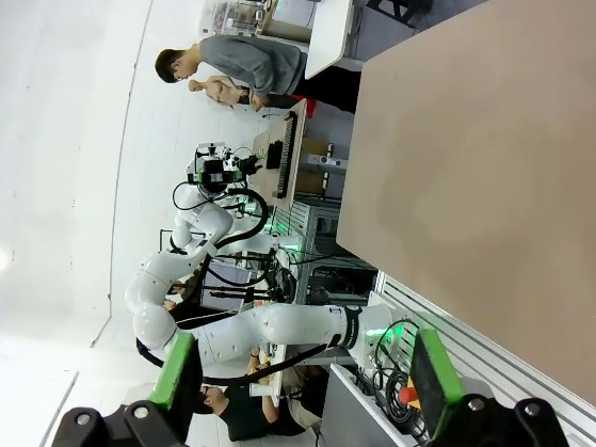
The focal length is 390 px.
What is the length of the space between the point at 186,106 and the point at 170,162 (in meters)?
0.77

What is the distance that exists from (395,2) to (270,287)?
87.39 inches

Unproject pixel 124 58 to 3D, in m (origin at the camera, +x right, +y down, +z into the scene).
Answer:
(-2.285, -2.192, 4.449)

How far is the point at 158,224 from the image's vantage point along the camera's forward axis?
4857 mm

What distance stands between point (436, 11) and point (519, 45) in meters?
2.13

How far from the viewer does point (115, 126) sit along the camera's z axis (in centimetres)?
453.4

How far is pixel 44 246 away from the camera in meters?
4.42

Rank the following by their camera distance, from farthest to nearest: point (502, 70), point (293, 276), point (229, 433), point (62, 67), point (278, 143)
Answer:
point (62, 67)
point (229, 433)
point (278, 143)
point (293, 276)
point (502, 70)

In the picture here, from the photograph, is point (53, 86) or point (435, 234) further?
point (53, 86)

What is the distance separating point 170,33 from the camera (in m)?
4.58

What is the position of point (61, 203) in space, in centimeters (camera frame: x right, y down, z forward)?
(-310.3, -27.8, 443.4)

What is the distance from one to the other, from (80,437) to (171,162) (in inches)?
199.19

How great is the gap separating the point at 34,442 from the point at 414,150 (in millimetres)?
3225

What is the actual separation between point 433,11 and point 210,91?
3235 millimetres

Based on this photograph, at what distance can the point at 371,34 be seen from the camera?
132.84 inches

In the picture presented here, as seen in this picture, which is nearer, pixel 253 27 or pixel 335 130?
pixel 335 130

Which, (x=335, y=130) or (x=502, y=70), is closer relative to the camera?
(x=502, y=70)

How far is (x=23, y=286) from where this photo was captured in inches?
171.83

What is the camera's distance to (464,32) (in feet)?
2.20

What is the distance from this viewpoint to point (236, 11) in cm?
464.1

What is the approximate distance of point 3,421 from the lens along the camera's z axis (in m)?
2.20

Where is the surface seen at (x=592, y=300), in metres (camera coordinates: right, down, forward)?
(0.356, 0.091, 0.366)

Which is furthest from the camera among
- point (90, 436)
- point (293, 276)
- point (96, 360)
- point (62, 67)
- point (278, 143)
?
point (62, 67)
